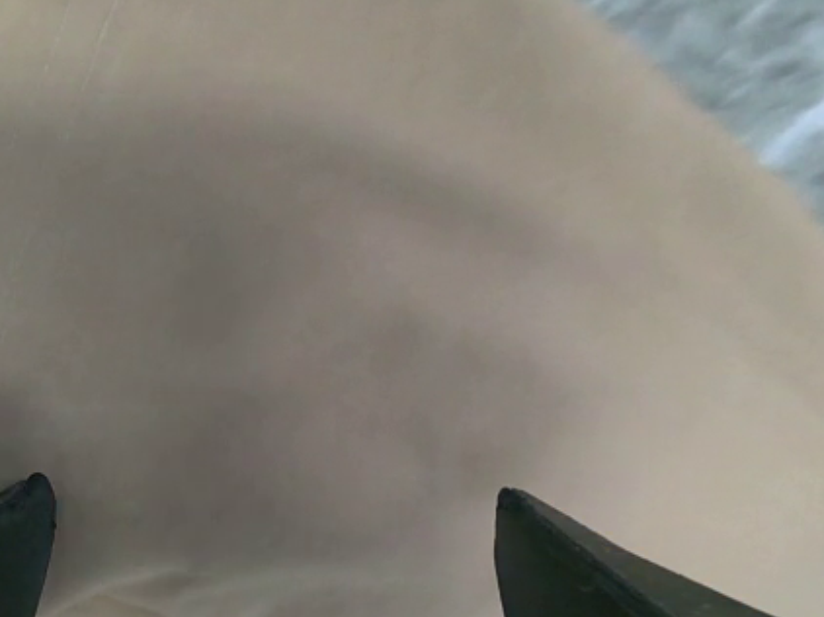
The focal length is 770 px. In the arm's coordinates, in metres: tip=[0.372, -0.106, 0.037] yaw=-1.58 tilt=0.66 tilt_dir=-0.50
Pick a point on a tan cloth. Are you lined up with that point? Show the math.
Tan cloth: pixel (293, 245)
Spot straight below the gripper: (236, 454)
Offset right in the picture ~ 0.013 m
Offset up in the picture ~ 0.047 m
Picture right, in the arm's axes = (cos(yaw), sin(yaw)) = (cos(-1.58), sin(-1.58)) = (-0.009, -1.000)
Picture up, in the arm's axes = (-sin(yaw), cos(yaw)) = (1.000, -0.009)
Move = offset right * picture right + offset up * picture up = 0.013 * (-0.009, -1.000) + 0.047 * (1.000, -0.009) = (0.047, -0.013) m
Target = tip + move = (0.372, -0.106) + (0.047, -0.013) = (0.419, -0.119) m
Distance to move = sqrt(0.047**2 + (-0.013)**2) = 0.049 m
Lined up (within 0.02 m)? 0.049 >= 0.02, so no
